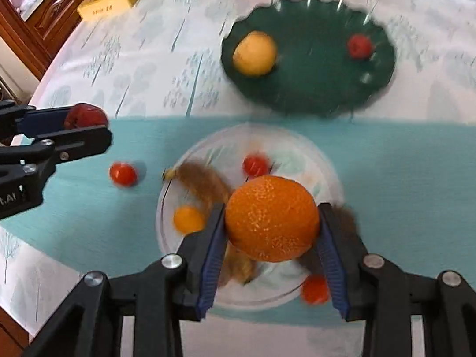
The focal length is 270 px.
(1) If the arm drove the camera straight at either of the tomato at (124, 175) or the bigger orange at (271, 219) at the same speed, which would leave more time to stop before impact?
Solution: The tomato
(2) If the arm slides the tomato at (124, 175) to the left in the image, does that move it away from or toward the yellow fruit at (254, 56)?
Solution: Away from
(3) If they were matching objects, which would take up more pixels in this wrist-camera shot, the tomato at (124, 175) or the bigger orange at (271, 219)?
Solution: The bigger orange
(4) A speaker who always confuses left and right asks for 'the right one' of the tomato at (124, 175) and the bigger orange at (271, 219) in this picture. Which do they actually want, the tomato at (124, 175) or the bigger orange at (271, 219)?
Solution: The tomato
